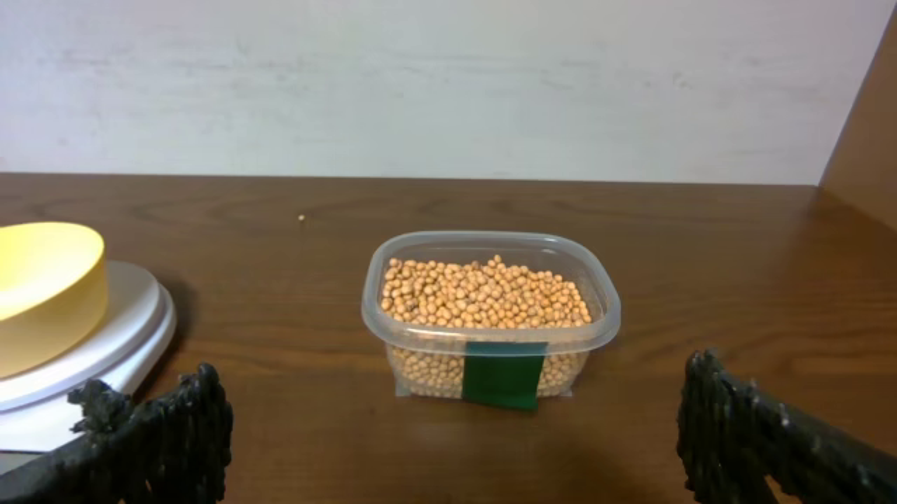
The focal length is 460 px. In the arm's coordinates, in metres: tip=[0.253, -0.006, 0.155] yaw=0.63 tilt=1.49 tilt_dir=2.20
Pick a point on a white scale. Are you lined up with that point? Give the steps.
White scale: pixel (117, 354)
Going straight down, the gripper lands: below the image
Error right in the image ≈ -0.202 m
Error up in the image ≈ 0.145 m
Image right, in the arm's axes = (cos(yaw), sin(yaw)) = (cos(0.63), sin(0.63)) = (0.808, 0.589)
Image up, in the arm's axes = (-sin(yaw), cos(yaw)) = (-0.589, 0.808)
Move = error right × image right + error up × image up = -0.202 × (0.808, 0.589) + 0.145 × (-0.589, 0.808) = (-0.249, -0.002) m
Target = tip + move = (0.253, -0.006) + (-0.249, -0.002) = (0.004, -0.008) m
Distance to move = √((-0.249)² + (-0.002)²) = 0.249 m
Lined up (within 0.02 m)? 0.249 ≥ 0.02, so no
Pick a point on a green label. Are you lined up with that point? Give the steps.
Green label: pixel (499, 377)
Going straight down, the gripper lands: below the image
Error right in the image ≈ 0.034 m
Error up in the image ≈ 0.135 m
Image right, in the arm's axes = (cos(yaw), sin(yaw)) = (cos(0.63), sin(0.63)) = (0.808, 0.589)
Image up, in the arm's axes = (-sin(yaw), cos(yaw)) = (-0.589, 0.808)
Move = error right × image right + error up × image up = 0.034 × (0.808, 0.589) + 0.135 × (-0.589, 0.808) = (-0.052, 0.129) m
Target = tip + move = (0.253, -0.006) + (-0.052, 0.129) = (0.201, 0.123) m
Distance to move = √((-0.052)² + 0.129²) = 0.139 m
Lined up (within 0.02 m)? 0.139 ≥ 0.02, so no
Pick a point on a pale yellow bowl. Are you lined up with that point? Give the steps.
Pale yellow bowl: pixel (60, 244)
Going straight down, the gripper lands: below the image
Error right in the image ≈ -0.270 m
Error up in the image ≈ 0.210 m
Image right, in the arm's axes = (cos(yaw), sin(yaw)) = (cos(0.63), sin(0.63)) = (0.808, 0.589)
Image up, in the arm's axes = (-sin(yaw), cos(yaw)) = (-0.589, 0.808)
Move = error right × image right + error up × image up = -0.270 × (0.808, 0.589) + 0.210 × (-0.589, 0.808) = (-0.342, 0.011) m
Target = tip + move = (0.253, -0.006) + (-0.342, 0.011) = (-0.089, 0.005) m
Distance to move = √((-0.342)² + 0.011²) = 0.342 m
Lined up (within 0.02 m)? 0.342 ≥ 0.02, so no
